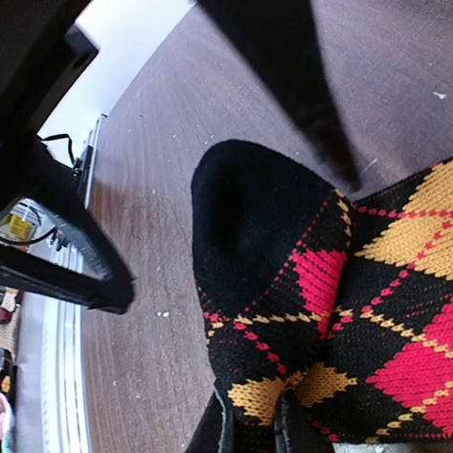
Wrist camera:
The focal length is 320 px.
Prompt: Operator check: the argyle sock seen at (x=430, y=351) left or right of TCP?
Response: Right

Prompt: please estimate depth for the argyle sock seen at (x=430, y=351)
Report lengths in inches.
Response: 2.7 inches

Prompt: For the hand to aim right at the argyle sock seen at (x=430, y=351), up or down according to its camera?
Response: Up

